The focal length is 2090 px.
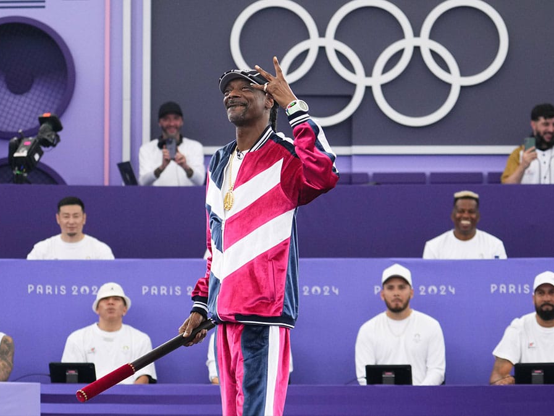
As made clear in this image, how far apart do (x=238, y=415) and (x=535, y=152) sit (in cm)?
1114

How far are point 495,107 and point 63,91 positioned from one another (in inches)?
181

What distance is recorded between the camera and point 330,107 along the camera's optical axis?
21901mm

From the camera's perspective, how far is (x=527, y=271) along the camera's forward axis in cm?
1496

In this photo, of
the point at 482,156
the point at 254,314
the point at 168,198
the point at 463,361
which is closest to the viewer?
the point at 254,314

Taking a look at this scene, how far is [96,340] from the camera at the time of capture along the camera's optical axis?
14.9 metres

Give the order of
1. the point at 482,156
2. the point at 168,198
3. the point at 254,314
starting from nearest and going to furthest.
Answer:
1. the point at 254,314
2. the point at 168,198
3. the point at 482,156

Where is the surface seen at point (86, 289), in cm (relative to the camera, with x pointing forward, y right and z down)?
(1522, -138, 59)

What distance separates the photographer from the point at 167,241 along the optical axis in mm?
17716

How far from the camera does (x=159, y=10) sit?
71.8 ft

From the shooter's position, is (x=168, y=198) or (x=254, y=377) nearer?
(x=254, y=377)

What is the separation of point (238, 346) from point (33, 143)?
11289 millimetres

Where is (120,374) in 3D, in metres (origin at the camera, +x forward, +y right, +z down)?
(7.26, -0.54, 0.58)

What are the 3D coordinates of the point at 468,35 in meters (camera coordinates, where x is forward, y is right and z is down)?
(21.76, 1.99, -1.80)

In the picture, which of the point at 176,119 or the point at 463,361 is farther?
the point at 176,119

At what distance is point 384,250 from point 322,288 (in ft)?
8.16

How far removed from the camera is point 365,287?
1515 centimetres

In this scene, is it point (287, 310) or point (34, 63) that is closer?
point (287, 310)

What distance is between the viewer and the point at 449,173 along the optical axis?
20.6 m

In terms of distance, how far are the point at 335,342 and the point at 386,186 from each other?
2702 millimetres

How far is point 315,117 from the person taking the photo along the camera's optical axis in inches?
862

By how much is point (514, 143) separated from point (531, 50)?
3.35ft

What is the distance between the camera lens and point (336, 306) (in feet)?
49.7
